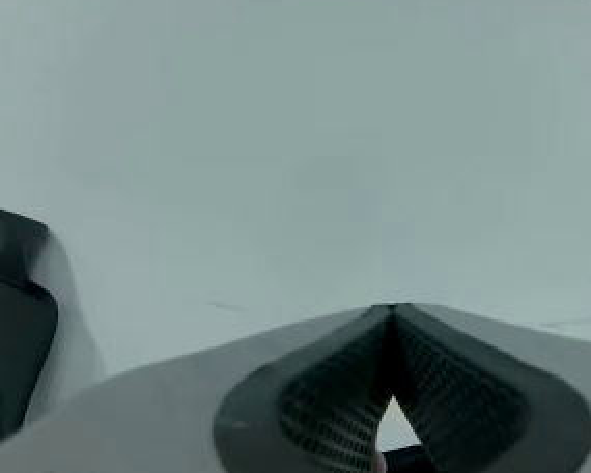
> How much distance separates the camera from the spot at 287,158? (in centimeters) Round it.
72
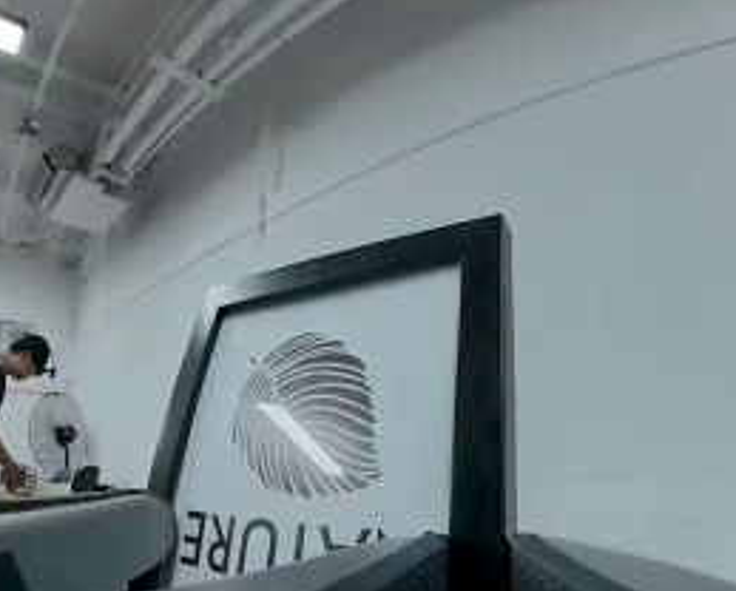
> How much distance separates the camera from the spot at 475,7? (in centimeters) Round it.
150
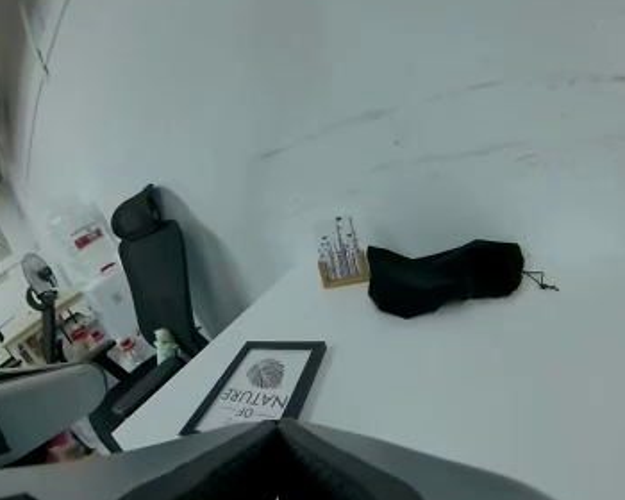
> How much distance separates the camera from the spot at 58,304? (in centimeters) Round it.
161
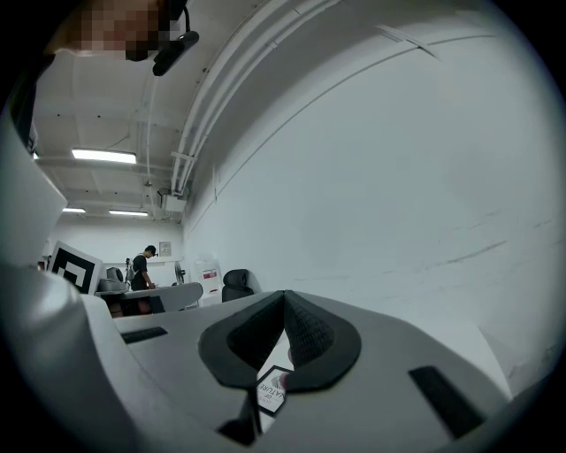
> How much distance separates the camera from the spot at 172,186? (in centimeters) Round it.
222
